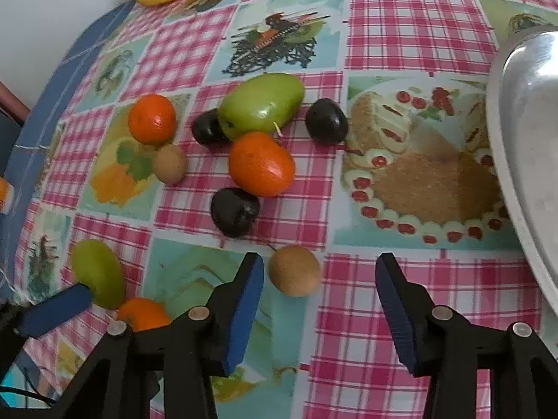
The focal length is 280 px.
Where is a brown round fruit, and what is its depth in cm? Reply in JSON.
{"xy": [294, 269], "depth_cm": 12.6}
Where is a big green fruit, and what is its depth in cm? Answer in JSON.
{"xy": [261, 105], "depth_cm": 15.3}
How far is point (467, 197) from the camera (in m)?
0.14
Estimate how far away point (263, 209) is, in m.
0.16
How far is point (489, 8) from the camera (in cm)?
19.0
